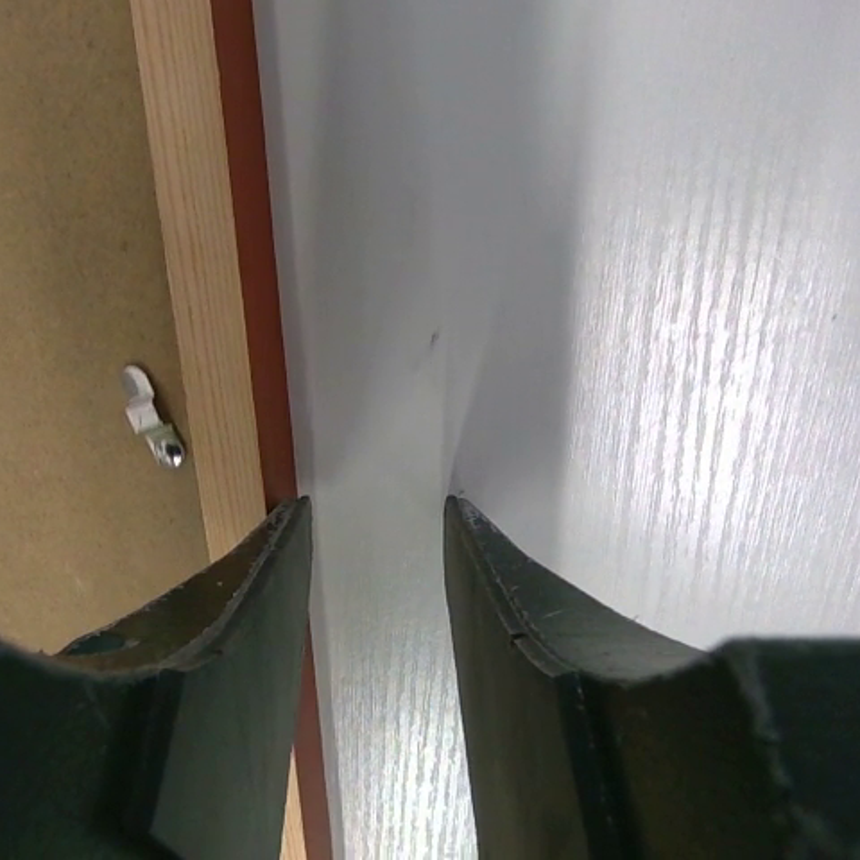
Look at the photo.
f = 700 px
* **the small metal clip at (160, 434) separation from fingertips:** 0.064 m
